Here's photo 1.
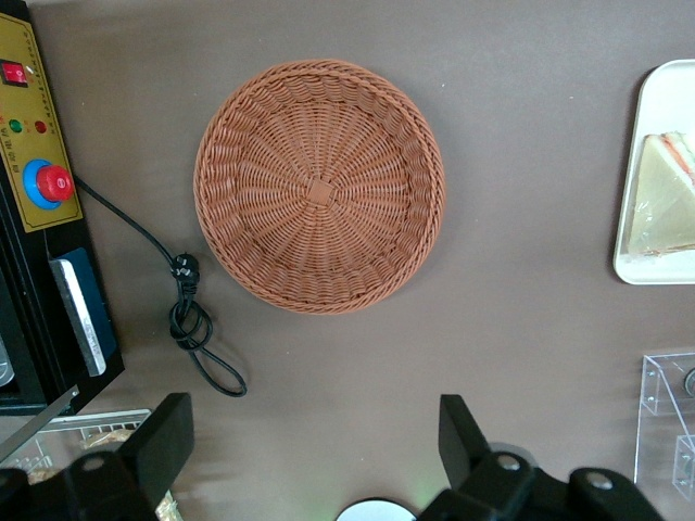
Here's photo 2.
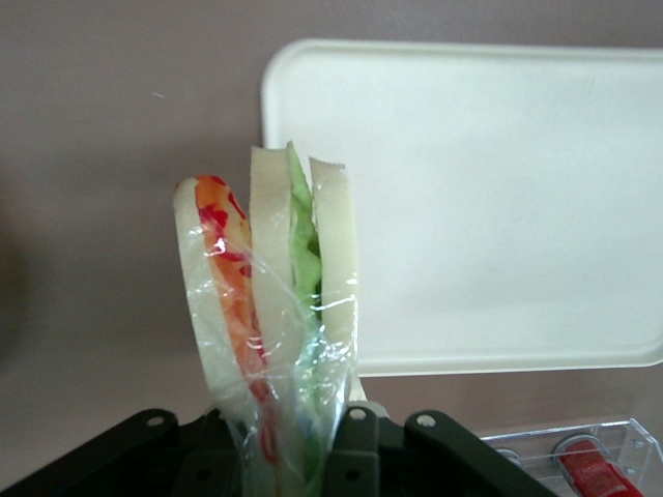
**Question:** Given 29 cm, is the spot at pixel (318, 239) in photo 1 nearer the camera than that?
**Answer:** No

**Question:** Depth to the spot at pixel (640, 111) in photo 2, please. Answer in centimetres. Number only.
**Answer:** 30

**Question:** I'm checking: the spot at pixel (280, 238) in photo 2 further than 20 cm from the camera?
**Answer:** No

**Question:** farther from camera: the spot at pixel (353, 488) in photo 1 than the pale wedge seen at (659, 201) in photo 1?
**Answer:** Yes

